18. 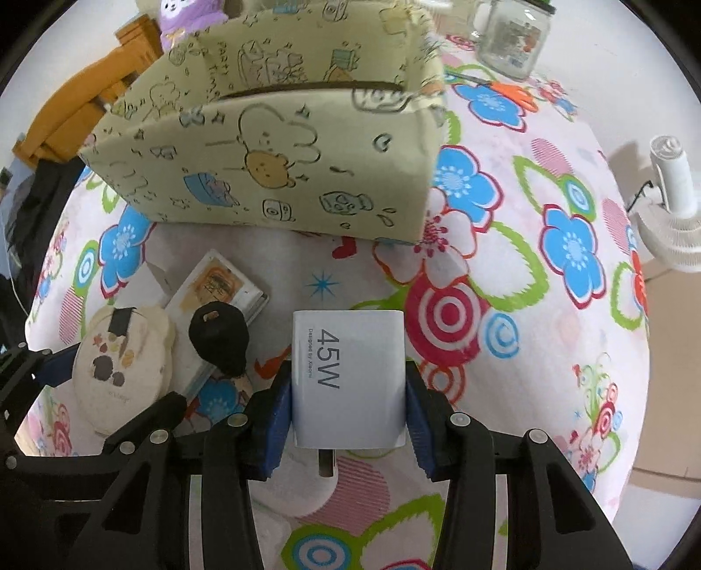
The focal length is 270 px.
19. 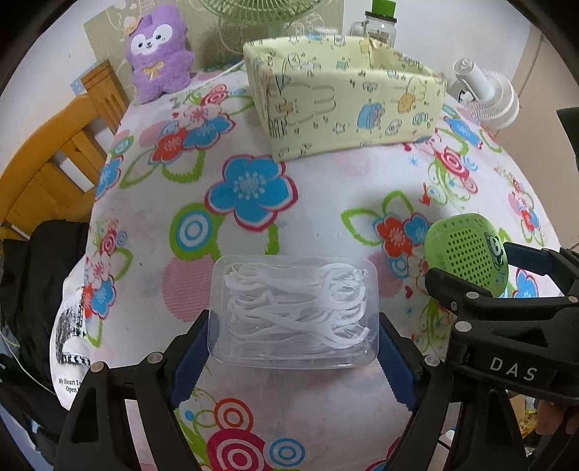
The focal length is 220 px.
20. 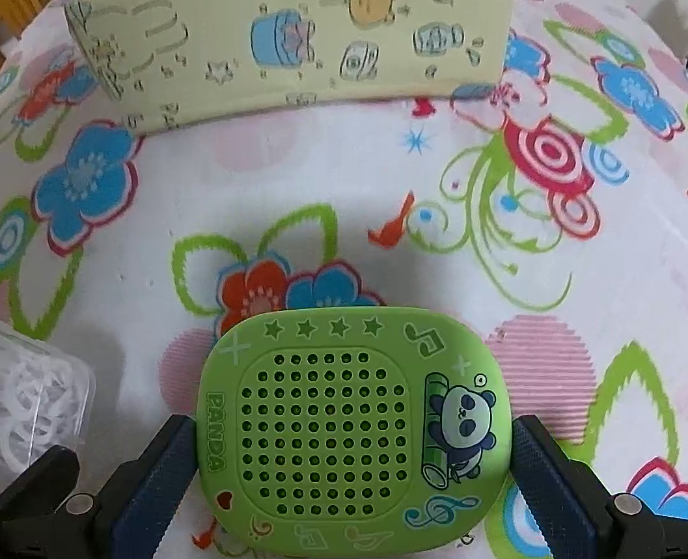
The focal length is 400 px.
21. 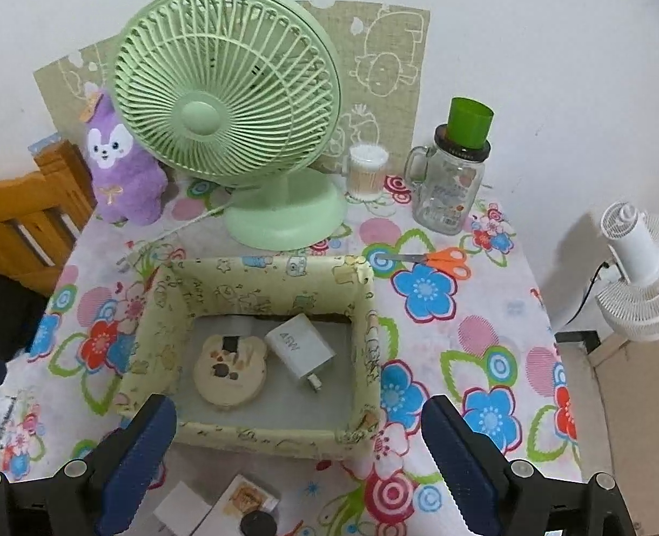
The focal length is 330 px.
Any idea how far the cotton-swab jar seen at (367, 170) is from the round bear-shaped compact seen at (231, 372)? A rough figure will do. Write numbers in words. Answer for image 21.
three hundred sixteen millimetres
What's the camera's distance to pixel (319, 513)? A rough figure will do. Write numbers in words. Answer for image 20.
ninety-five millimetres
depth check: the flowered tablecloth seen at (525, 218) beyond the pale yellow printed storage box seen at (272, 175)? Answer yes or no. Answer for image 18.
yes
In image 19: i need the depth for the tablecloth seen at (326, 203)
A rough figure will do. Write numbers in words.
one hundred ninety-four millimetres
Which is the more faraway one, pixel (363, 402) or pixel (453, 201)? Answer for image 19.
pixel (453, 201)
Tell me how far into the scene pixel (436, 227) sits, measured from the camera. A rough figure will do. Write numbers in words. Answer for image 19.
one hundred thirty-two millimetres
